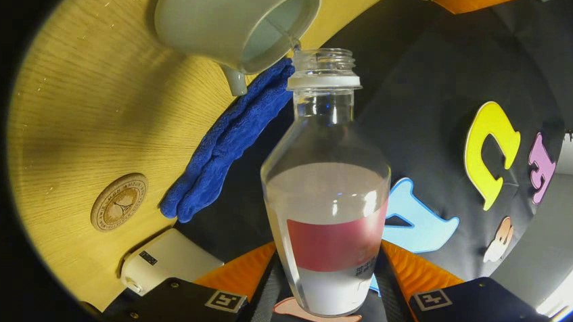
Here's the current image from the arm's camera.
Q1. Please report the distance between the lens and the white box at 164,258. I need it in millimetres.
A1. 293 millimeters

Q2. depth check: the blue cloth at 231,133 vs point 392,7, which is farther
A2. point 392,7

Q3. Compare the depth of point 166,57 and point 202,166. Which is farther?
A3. point 202,166

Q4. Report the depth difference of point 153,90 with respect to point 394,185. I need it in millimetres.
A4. -280 millimeters

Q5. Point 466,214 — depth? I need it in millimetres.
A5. 440 millimeters

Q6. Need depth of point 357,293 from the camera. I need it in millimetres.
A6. 103 millimeters

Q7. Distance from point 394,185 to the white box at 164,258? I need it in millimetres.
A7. 499 millimeters

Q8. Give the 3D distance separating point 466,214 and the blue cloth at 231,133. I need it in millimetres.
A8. 649 millimeters

